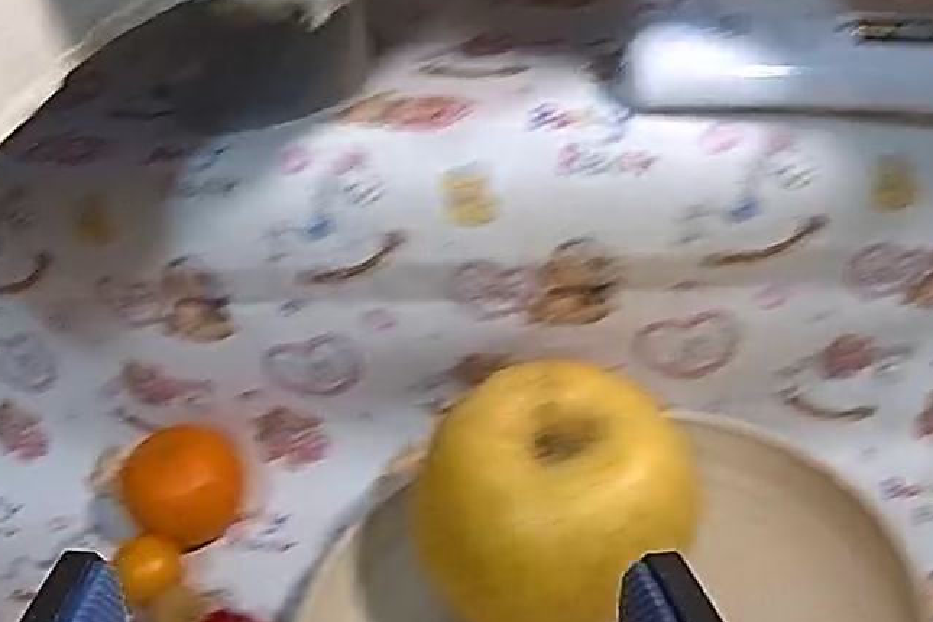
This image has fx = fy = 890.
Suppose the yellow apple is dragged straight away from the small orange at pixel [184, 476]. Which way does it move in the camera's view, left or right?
right
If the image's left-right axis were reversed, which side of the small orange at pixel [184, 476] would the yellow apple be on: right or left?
left
